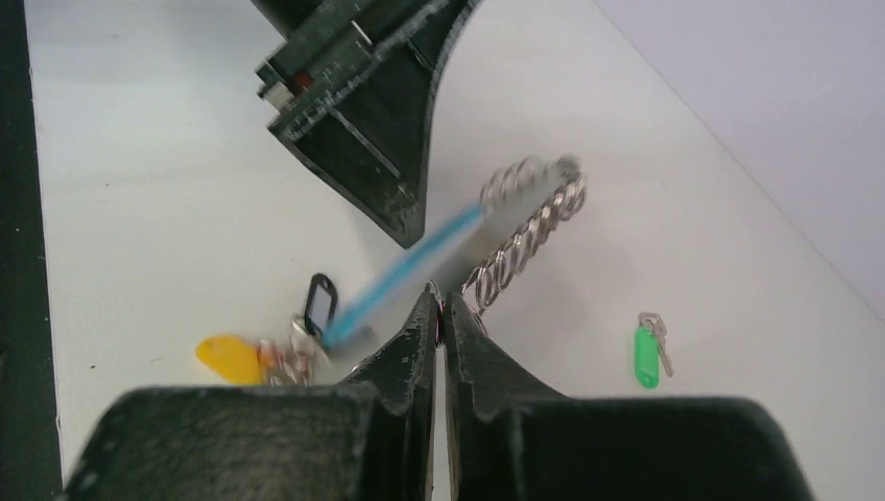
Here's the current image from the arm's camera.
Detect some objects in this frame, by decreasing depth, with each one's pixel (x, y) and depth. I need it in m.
- green key tag: [646, 343], 0.344 m
- yellow key tag: [233, 358], 0.234 m

